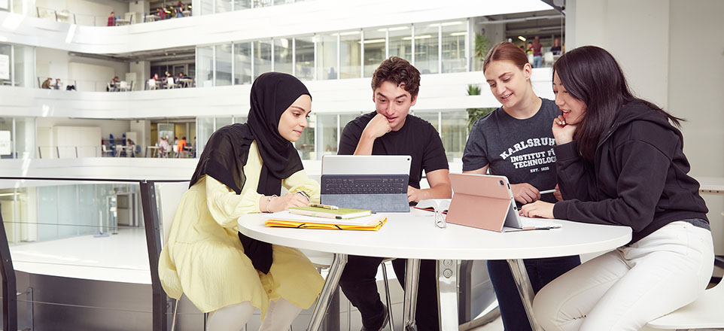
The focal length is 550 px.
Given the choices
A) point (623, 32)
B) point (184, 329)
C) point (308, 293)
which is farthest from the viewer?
point (623, 32)

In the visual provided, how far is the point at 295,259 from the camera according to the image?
6.84ft

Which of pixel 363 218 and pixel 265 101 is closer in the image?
pixel 363 218

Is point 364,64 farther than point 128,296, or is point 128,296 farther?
point 364,64

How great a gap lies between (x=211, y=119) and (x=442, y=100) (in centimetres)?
775

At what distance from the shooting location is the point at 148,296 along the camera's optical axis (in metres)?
3.15

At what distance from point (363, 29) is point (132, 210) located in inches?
483

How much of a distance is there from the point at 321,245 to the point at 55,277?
2740 millimetres

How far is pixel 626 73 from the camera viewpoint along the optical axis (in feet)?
15.1

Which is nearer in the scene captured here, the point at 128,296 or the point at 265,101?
the point at 265,101

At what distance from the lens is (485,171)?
240cm

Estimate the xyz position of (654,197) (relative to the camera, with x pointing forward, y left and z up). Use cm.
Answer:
(154, -82, -9)

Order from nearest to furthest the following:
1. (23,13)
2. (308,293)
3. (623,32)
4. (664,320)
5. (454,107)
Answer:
(664,320)
(308,293)
(623,32)
(454,107)
(23,13)

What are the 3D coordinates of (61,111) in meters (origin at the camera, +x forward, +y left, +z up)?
(18.41, 10.06, 1.80)

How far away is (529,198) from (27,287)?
3048 millimetres

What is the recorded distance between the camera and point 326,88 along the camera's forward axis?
14.9 meters

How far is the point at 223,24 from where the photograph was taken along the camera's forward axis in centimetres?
1656

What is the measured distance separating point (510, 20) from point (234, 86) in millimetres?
8078

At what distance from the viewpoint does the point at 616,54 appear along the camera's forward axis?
4.65 meters

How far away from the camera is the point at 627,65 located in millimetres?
4613

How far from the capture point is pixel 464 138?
13.3m

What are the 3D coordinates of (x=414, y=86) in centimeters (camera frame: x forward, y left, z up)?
(247, -23, 36)

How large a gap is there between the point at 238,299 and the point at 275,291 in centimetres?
19
